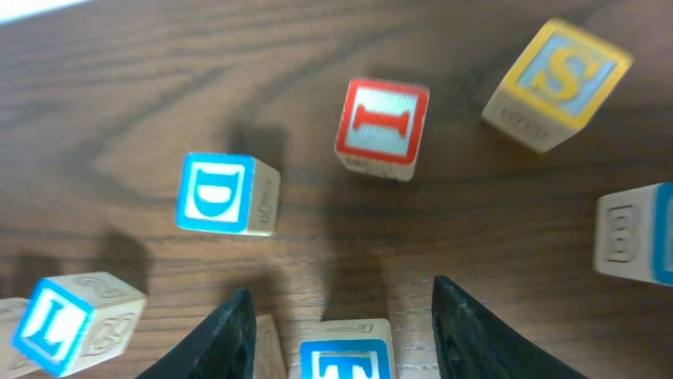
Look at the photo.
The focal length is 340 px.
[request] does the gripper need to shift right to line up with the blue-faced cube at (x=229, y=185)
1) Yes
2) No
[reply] 2)
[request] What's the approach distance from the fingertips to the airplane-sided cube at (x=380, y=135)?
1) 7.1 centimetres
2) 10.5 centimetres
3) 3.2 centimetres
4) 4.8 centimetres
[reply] 4)
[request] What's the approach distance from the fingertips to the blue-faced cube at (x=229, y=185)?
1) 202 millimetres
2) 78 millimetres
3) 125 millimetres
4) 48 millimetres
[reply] 4)
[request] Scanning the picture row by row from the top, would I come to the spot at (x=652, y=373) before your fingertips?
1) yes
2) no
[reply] 2)
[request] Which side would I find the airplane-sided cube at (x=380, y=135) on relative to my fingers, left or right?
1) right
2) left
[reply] 1)
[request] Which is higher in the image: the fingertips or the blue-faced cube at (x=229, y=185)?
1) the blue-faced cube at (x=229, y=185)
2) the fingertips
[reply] 1)
